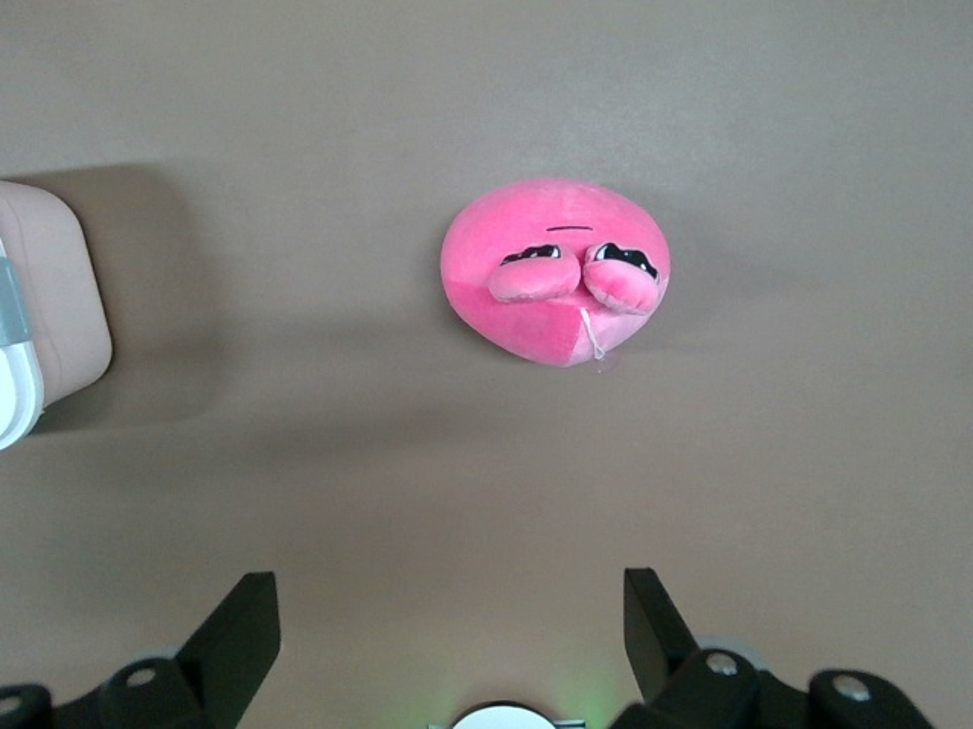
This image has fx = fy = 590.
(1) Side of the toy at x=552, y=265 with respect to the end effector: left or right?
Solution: right
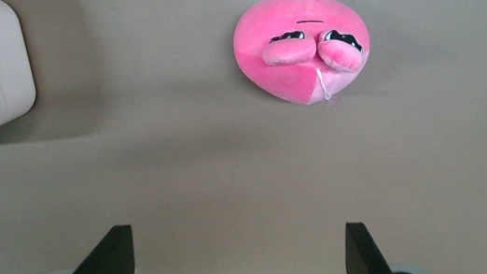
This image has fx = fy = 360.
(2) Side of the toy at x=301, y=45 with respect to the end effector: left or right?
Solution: right
